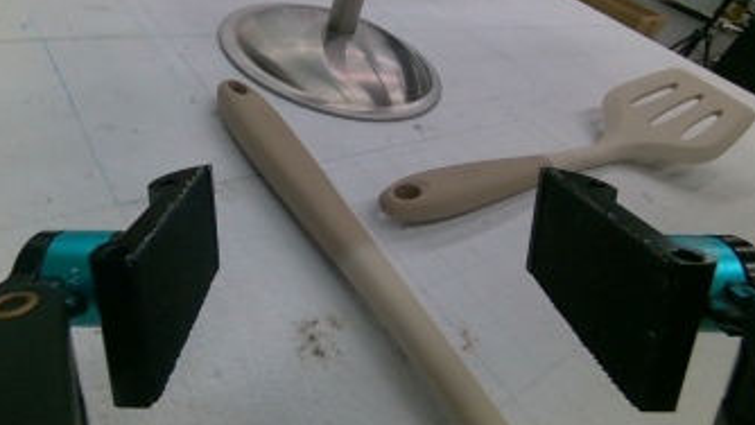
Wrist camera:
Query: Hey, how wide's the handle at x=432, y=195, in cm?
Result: 2.0 cm
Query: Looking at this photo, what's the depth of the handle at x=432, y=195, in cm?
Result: 21.1 cm
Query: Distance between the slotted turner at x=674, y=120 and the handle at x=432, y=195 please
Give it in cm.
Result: 22.5 cm
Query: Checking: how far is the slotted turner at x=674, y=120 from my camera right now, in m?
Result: 0.327 m
